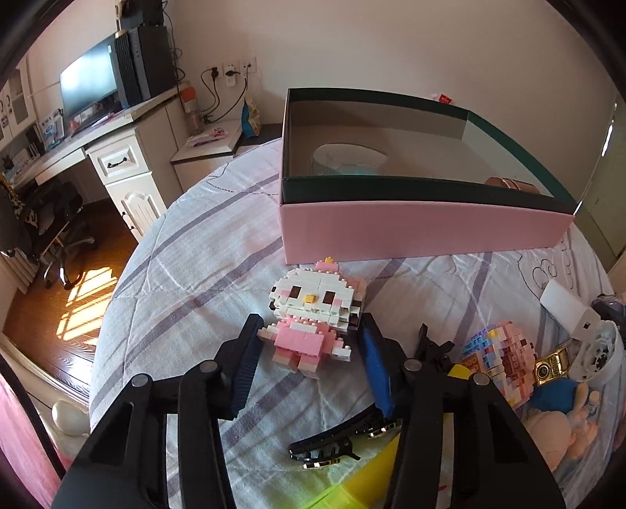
Input: Which sits further from the lens, the spot at <270, 201> or the spot at <409, 313>? Answer in a sentence.
Output: Between the spot at <409, 313> and the spot at <270, 201>, the greater distance from the camera belongs to the spot at <270, 201>.
Input: Distance of the spot at <270, 376> from the lens? Measure in meters. Answer in a sentence.
Output: The image puts the spot at <270, 376> at a depth of 0.103 metres.
Input: Can you estimate how far the spot at <387, 234> is from the spot at <301, 325>? Measure in meters. Answer in a sentence.
Output: Measured in 3D, the distance from the spot at <301, 325> to the spot at <387, 234> is 0.071 metres.
